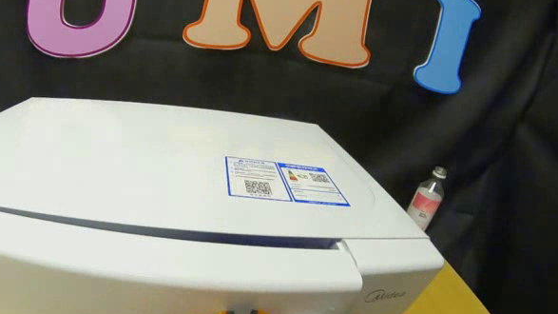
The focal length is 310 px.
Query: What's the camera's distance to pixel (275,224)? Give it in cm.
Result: 16 centimeters
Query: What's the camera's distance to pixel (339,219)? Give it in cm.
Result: 18 centimeters
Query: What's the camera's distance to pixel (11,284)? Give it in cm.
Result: 10 centimeters
